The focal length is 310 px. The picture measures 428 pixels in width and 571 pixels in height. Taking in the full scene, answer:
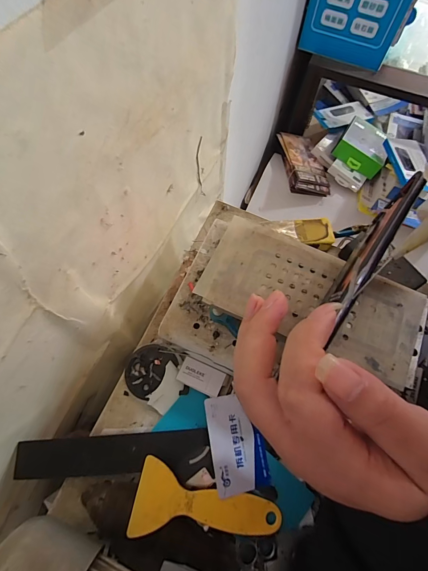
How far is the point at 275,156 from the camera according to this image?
98.2 cm

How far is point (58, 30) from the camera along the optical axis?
185mm

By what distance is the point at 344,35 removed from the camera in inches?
29.52

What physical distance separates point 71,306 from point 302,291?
0.720 ft

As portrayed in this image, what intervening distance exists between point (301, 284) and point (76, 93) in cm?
21.5

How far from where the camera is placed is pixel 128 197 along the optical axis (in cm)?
32.6

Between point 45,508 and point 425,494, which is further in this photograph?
point 45,508

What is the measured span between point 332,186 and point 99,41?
2.778 feet

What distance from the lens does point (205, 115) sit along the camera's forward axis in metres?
0.42

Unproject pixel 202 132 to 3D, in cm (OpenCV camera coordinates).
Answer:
(-1.6, -22.0, 43.8)

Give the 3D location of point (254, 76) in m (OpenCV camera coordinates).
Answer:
(0.116, -0.598, 0.865)

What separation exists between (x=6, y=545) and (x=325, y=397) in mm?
228

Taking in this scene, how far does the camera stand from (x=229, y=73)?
0.44m

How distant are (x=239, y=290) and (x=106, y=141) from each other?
16.9 cm

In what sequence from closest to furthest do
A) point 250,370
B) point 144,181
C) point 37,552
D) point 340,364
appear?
point 340,364
point 250,370
point 37,552
point 144,181

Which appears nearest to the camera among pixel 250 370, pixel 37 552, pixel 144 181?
pixel 250 370

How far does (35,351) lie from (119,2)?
0.946 feet

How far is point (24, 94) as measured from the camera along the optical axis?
0.590ft

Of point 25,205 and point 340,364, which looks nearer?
point 340,364

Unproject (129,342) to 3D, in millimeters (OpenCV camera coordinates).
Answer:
(-129, 87, 474)

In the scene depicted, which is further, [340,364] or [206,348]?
[206,348]

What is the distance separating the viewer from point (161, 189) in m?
0.39

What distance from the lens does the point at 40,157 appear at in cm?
21.0
